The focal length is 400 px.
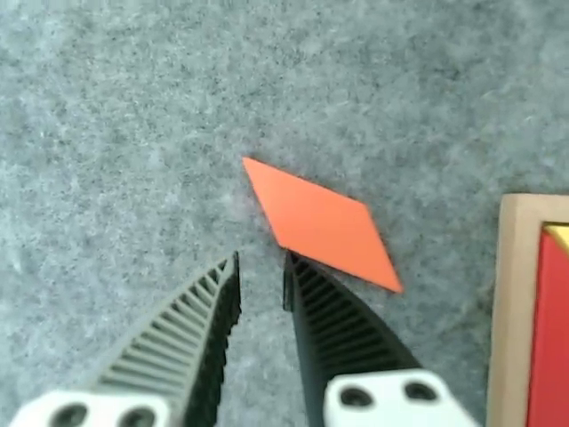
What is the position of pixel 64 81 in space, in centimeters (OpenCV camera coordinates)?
(-7.7, -4.9, 14.2)

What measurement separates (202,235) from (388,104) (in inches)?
3.16

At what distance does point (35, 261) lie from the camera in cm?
14.4

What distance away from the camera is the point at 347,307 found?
106mm

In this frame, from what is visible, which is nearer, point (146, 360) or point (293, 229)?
point (146, 360)

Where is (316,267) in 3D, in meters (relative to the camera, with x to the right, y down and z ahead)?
(0.010, 0.015, 0.122)

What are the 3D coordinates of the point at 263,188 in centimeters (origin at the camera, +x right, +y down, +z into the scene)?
(-0.7, -1.1, 13.5)

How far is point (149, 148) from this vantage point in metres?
0.142

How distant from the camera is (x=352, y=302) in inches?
4.25

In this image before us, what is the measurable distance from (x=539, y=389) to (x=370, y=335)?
0.082 meters

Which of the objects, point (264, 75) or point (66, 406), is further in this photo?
point (264, 75)

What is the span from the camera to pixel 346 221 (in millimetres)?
134

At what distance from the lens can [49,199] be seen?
143 millimetres

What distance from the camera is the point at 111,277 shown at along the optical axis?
0.472 feet

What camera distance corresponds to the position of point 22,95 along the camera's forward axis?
0.465ft

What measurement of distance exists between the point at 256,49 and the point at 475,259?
0.107 meters

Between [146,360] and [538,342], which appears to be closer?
[146,360]

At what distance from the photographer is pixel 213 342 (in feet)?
0.306

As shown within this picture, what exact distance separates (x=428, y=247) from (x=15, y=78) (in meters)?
0.158

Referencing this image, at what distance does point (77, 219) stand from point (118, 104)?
43mm

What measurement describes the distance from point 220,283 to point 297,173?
0.167ft
